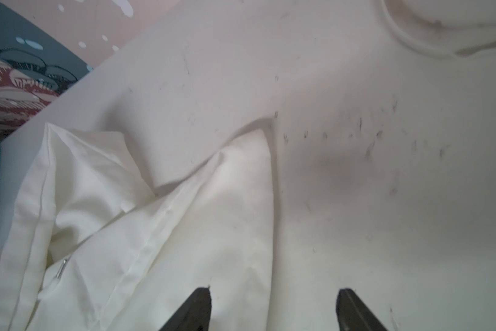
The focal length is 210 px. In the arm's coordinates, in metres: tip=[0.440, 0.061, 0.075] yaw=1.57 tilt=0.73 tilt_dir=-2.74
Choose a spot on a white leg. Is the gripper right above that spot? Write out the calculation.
White leg: pixel (200, 221)
Where the gripper would land: (302, 269)
Gap right in the image ≈ -0.087 m
Gap up in the image ≈ 0.033 m
Image right, in the arm's axes = (cos(yaw), sin(yaw)) = (cos(1.57), sin(1.57)) = (0.001, 1.000)
Image up, in the arm's axes = (-sin(yaw), cos(yaw)) = (-1.000, 0.001)
Move = gap right × image right + gap up × image up = -0.087 × (0.001, 1.000) + 0.033 × (-1.000, 0.001) = (-0.033, -0.087) m
Goal = tip + move = (0.440, 0.061) + (-0.033, -0.087) = (0.407, -0.026) m
Length of the move = √((-0.033)² + (-0.087)²) = 0.093 m
Lined up (within 0.02 m)? 0.093 ≥ 0.02, so no
